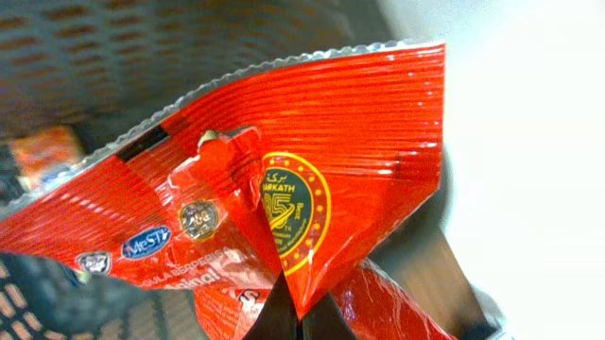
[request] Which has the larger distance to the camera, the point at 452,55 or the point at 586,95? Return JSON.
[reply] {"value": "point at 452,55"}
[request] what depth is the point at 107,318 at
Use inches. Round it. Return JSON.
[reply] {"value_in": 14}
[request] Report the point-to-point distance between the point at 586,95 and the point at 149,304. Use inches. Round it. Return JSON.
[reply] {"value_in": 23}
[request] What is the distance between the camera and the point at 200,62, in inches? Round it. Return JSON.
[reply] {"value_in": 15}
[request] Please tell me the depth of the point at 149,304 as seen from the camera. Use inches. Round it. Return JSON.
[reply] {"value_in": 14}
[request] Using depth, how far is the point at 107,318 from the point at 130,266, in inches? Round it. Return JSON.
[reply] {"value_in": 12}
